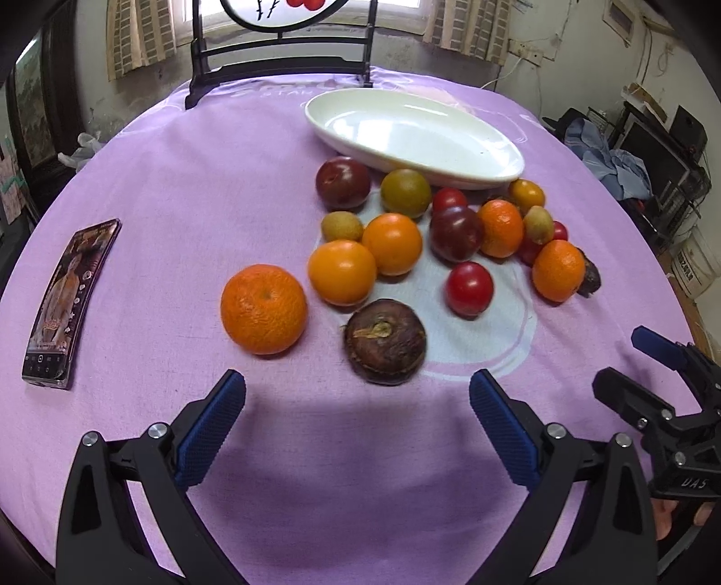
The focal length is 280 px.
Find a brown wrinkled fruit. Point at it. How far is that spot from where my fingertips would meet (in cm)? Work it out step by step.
Where the fingertips would meet: at (355, 368), depth ≈ 13.1 cm
Brown wrinkled fruit: at (384, 336), depth ≈ 12.6 cm
Forward = object depth - fingertip depth = 12.6 - 13.1 = -0.5 cm
Right of the fingertips ≈ 1.3 cm
Down from the fingertips ≈ -1.6 cm
Distance = √(forward² + right² + down²) = √((-0.5)² + 1.3² + (-1.6)²) = 2.1 cm
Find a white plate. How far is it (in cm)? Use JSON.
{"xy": [384, 128], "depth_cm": 29.3}
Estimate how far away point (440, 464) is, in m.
0.111
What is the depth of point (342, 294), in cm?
14.1
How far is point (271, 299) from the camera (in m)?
0.122
